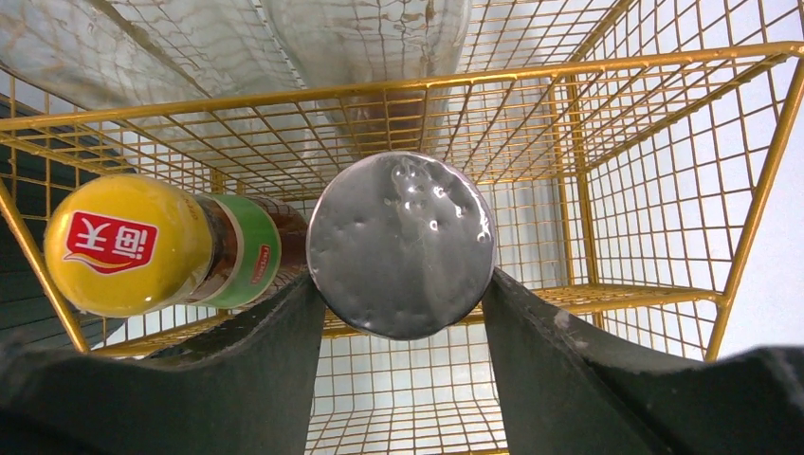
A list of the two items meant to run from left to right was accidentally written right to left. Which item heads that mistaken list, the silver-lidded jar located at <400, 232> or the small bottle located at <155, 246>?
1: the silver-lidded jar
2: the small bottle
1
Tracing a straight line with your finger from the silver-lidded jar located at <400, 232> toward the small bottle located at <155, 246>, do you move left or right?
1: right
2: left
2
